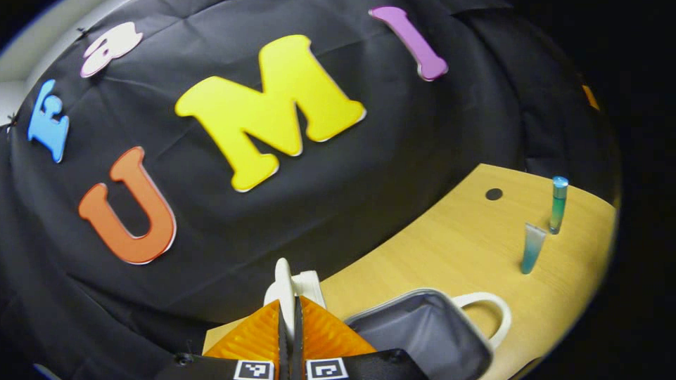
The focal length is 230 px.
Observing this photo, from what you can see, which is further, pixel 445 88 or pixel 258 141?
pixel 445 88

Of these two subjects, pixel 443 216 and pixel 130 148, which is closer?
pixel 130 148

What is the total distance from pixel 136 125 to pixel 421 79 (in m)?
0.73

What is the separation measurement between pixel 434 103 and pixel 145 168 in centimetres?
75.6

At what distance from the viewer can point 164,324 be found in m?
0.42

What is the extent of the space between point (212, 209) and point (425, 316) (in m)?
0.50

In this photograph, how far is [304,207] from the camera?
48.6 cm

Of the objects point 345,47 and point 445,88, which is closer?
point 345,47

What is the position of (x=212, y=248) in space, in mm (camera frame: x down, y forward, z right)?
(154, 446, -286)

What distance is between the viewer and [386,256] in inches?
21.07

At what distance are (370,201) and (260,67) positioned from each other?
42.8 cm

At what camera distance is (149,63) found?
1.006 ft

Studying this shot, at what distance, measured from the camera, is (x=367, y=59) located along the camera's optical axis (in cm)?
46.4

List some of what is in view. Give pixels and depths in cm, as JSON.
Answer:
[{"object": "table", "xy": [462, 242], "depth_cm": 45.4}]

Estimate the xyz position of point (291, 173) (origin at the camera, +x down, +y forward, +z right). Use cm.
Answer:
(-3.9, 46.3, -9.6)

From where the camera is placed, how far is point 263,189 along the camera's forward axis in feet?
1.49

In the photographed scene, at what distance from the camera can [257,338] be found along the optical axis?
0.07 m

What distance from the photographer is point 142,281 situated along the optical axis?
0.38 m
